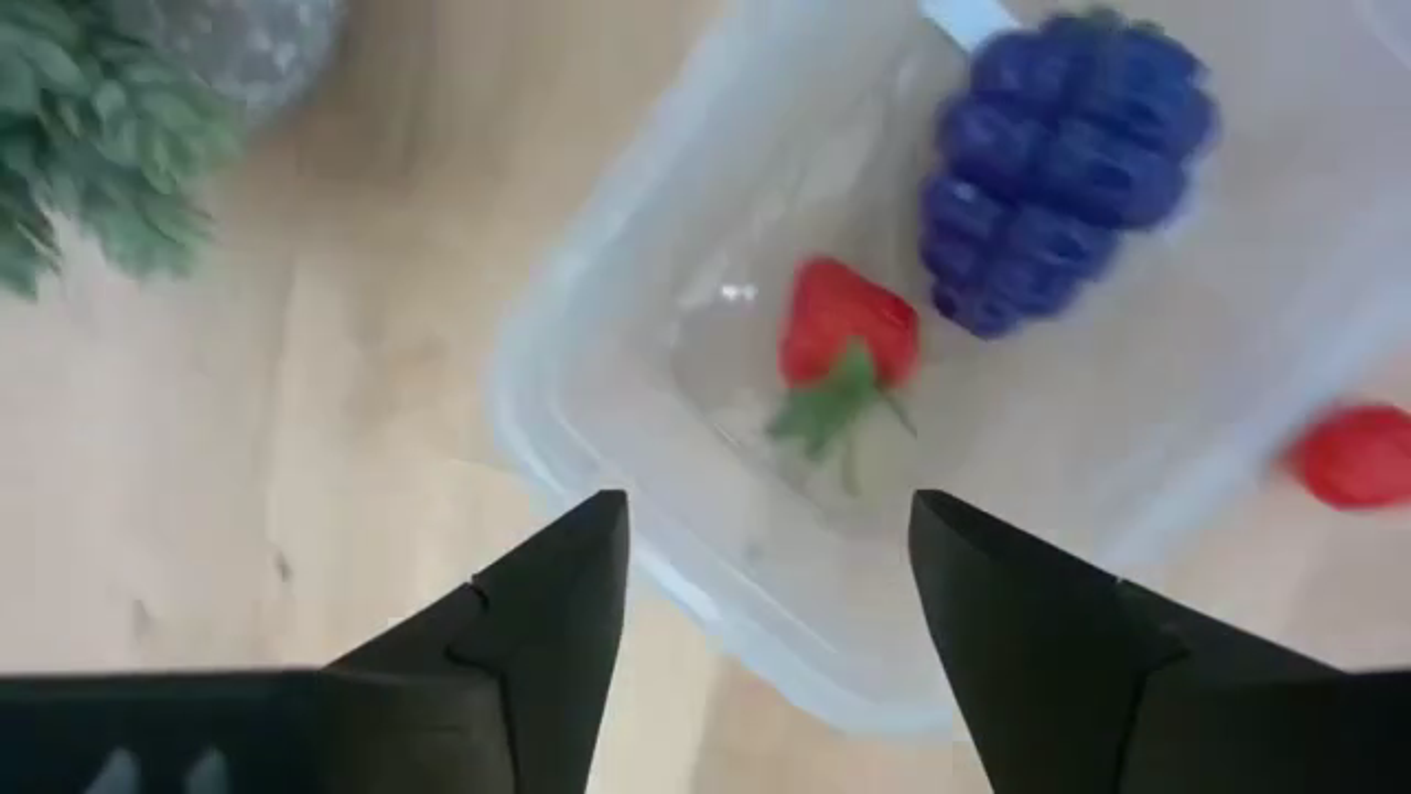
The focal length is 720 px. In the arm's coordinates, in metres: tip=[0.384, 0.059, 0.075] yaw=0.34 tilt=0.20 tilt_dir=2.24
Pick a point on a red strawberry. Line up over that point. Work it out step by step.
Red strawberry: pixel (849, 331)
Going straight down, the gripper lands at: (770, 428)
Gap right in the image ≈ 0.017 m
Gap up in the image ≈ 0.026 m
Image right, in the arm's axes = (cos(yaw), sin(yaw)) = (cos(0.34), sin(0.34)) = (0.943, 0.333)
Image up, in the arm's axes = (-sin(yaw), cos(yaw)) = (-0.333, 0.943)
Move = gap right × image right + gap up × image up = 0.017 × (0.943, 0.333) + 0.026 × (-0.333, 0.943) = (0.007, 0.030) m
Target = tip + move = (0.384, 0.059) + (0.007, 0.030) = (0.391, 0.089) m
Distance to move = √(0.007² + 0.030²) = 0.031 m
Lined up before moving (within 0.02 m)? 0.031 ≥ 0.02, so no
